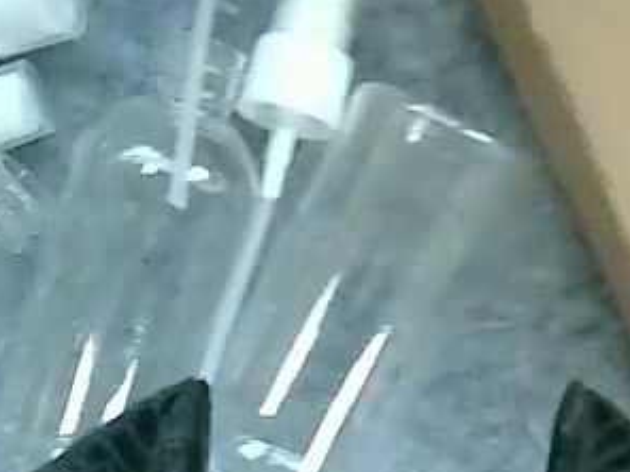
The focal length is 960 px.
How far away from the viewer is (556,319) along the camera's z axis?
0.747 feet

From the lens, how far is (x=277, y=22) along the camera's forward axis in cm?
20.6

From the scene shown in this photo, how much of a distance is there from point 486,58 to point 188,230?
8.2cm

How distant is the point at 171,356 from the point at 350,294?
0.148 ft

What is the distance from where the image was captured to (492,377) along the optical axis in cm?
22.8

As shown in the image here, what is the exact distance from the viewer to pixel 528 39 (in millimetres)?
197

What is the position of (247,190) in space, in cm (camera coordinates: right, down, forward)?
(-1.6, -1.1, 22.8)

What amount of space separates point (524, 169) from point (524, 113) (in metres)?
0.013

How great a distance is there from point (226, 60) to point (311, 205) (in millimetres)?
40

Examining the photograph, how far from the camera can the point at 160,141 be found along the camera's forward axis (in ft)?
0.748

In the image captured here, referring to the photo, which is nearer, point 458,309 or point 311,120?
point 311,120

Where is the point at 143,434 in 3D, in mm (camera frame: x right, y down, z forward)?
(-21, 24, 116)

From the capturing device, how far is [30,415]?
0.745 feet

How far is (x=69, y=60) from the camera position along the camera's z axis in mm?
228

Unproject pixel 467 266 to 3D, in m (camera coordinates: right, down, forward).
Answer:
(0.036, 0.007, 0.228)

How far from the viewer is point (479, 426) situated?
0.228 m

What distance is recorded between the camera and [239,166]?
8.97 inches

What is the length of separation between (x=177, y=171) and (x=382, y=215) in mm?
50

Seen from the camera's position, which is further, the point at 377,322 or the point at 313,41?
the point at 377,322

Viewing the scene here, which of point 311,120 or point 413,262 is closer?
point 311,120
